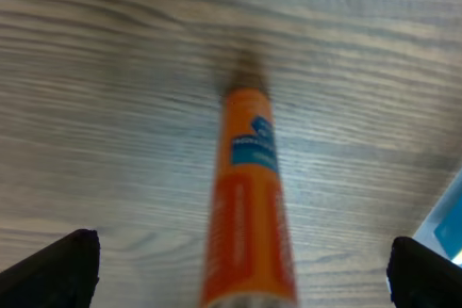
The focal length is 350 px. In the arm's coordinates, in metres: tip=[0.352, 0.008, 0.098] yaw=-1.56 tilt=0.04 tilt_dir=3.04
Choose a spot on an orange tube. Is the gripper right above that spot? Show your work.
Orange tube: pixel (249, 286)
Going straight down, the gripper lands at: (239, 249)
Offset right in the image: about 0.003 m
Offset up in the image: about 0.002 m
Image right, in the arm's axes = (cos(yaw), sin(yaw)) = (cos(-1.56), sin(-1.56)) = (0.011, -1.000)
Image up, in the arm's axes = (-sin(yaw), cos(yaw)) = (1.000, 0.011)
Move = offset right * image right + offset up * image up = 0.003 * (0.011, -1.000) + 0.002 * (1.000, 0.011) = (0.002, -0.003) m
Goal = tip + move = (0.352, 0.008) + (0.002, -0.003) = (0.354, 0.005) m
Length of the move = sqrt(0.002^2 + (-0.003)^2) = 0.004 m
Lined up (within 0.02 m)? 0.004 < 0.02, so yes
